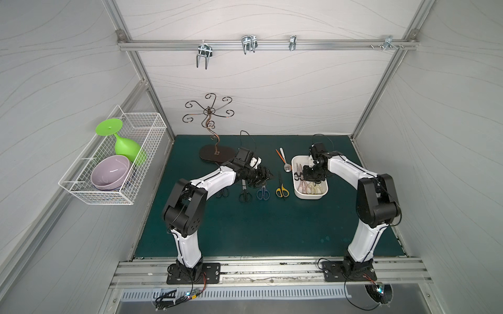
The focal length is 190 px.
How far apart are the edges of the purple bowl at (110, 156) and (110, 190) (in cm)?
12.1
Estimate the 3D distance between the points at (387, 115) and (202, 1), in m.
0.978
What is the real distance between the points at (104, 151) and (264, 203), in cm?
68.8
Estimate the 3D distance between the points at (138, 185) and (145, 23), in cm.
65.9
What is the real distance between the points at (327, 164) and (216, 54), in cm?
68.9
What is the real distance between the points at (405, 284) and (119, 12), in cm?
154.6
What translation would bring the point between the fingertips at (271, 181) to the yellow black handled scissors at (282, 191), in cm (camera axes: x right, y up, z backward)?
6.3, -6.2, -8.0
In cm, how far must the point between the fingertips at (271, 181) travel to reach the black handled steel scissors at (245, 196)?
15.8
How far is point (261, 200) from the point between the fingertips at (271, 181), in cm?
12.6
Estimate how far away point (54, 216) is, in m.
0.511
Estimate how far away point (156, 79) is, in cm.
95.9
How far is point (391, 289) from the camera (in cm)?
72.4
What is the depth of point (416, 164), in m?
0.801
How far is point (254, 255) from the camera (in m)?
0.814
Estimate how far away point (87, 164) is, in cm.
60.5
